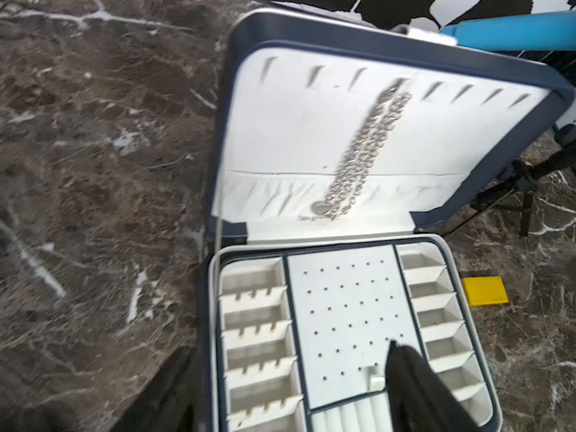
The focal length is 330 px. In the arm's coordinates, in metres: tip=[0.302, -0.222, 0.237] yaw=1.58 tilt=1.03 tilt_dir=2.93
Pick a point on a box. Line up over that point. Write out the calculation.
Box: pixel (319, 284)
Spot straight below the gripper: (202, 370)
Error right in the image ≈ 0.079 m
Error up in the image ≈ 0.056 m
Image right, in the arm's axes = (cos(yaw), sin(yaw)) = (cos(1.58), sin(1.58)) = (-0.009, 1.000)
Image up, in the arm's axes = (-sin(yaw), cos(yaw)) = (-1.000, -0.009)
Move = error right * image right + error up * image up = 0.079 * (-0.009, 1.000) + 0.056 * (-1.000, -0.009) = (-0.057, 0.078) m
New position = tip + move = (0.302, -0.222) + (-0.057, 0.078) = (0.245, -0.144) m
Length of the move = sqrt((-0.057)^2 + 0.078^2) = 0.097 m
Lined up already (within 0.02 m)? 0.097 >= 0.02, so no
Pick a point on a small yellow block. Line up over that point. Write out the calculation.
Small yellow block: pixel (484, 288)
Spot straight below the gripper: (202, 370)
Error right in the image ≈ 0.317 m
Error up in the image ≈ 0.080 m
Image right, in the arm's axes = (cos(yaw), sin(yaw)) = (cos(1.58), sin(1.58)) = (-0.009, 1.000)
Image up, in the arm's axes = (-sin(yaw), cos(yaw)) = (-1.000, -0.009)
Move = error right * image right + error up * image up = 0.317 * (-0.009, 1.000) + 0.080 * (-1.000, -0.009) = (-0.083, 0.316) m
New position = tip + move = (0.302, -0.222) + (-0.083, 0.316) = (0.219, 0.094) m
Length of the move = sqrt((-0.083)^2 + 0.316^2) = 0.327 m
Lined up already (within 0.02 m)? 0.327 >= 0.02, so no
